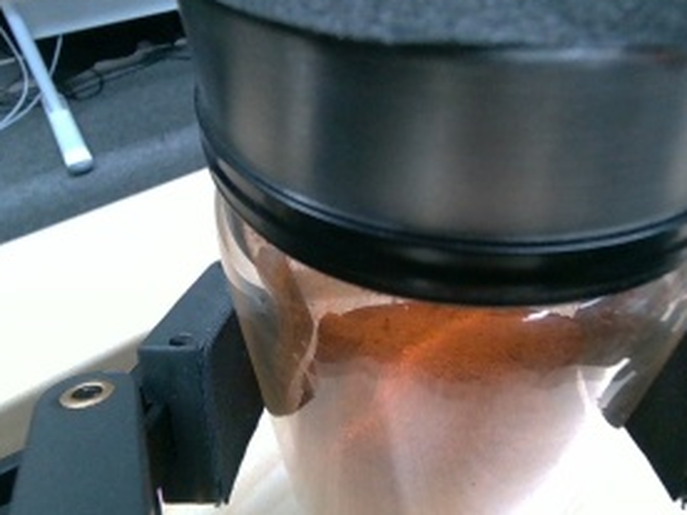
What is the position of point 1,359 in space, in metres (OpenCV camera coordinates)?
(-0.172, 0.052, 0.286)

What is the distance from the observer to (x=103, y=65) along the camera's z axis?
2064mm

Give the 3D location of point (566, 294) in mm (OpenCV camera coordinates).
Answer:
(22, 4, 51)

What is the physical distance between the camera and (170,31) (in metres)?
2.171

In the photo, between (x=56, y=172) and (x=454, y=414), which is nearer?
(x=454, y=414)

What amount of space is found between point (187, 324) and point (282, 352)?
1.9cm

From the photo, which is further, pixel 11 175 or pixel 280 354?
pixel 11 175

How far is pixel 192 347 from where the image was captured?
2.91 inches

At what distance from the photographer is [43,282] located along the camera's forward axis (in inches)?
12.92

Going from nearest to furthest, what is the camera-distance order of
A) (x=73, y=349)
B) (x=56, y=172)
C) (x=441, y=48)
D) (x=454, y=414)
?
(x=441, y=48)
(x=454, y=414)
(x=73, y=349)
(x=56, y=172)

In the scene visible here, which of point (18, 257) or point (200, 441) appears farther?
point (18, 257)

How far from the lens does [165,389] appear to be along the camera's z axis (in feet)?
0.247

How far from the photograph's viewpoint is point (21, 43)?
5.570 ft

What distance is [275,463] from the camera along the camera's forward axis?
0.735ft

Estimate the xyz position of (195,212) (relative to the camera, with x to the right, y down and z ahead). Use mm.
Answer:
(-98, -30, 370)

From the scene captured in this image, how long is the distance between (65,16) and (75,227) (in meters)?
1.696

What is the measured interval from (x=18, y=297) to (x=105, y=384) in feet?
0.955

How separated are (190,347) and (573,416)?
5.0 cm

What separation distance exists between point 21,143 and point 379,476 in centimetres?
197.8

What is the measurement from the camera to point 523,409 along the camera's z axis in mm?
61

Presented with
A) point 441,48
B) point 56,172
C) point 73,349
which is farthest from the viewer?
point 56,172

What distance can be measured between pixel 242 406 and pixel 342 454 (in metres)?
0.020

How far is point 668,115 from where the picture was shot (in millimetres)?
41
